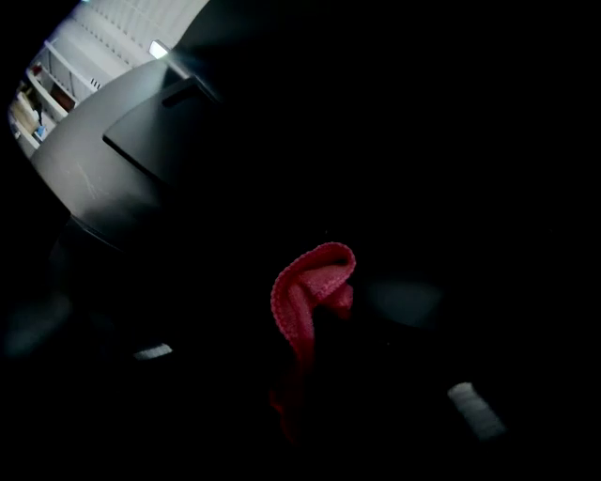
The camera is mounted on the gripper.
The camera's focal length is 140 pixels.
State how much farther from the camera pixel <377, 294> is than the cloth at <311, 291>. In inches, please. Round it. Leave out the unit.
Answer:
3
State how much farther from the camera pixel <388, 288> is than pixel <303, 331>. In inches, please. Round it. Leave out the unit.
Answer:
3
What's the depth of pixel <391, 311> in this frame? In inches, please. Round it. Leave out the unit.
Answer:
6
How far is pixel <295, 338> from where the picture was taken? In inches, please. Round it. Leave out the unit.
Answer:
3
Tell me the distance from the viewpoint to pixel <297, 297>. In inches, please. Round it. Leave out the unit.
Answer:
4
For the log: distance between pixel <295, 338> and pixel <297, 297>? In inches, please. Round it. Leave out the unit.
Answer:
1
